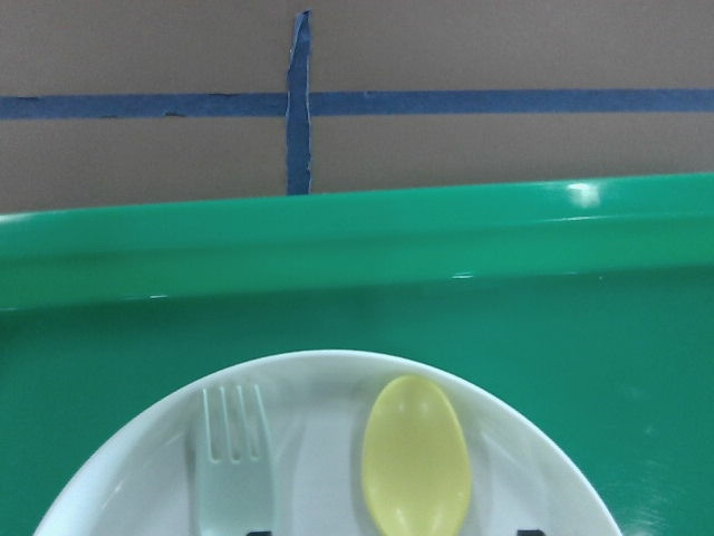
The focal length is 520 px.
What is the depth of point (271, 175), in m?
0.194
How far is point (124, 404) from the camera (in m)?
0.175
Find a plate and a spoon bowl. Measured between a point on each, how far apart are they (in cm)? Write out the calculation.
Plate: pixel (536, 481), depth ≈ 16.2 cm
Spoon bowl: pixel (415, 458), depth ≈ 15.6 cm
Difference in the image plane ≈ 4.0 cm
Depth difference = 16.2 − 15.6 = 0.6 cm
Total distance = √(difference in the image plane² + depth difference²) = √(4.0² + 0.6²) = 4.0 cm
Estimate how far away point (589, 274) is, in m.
0.187
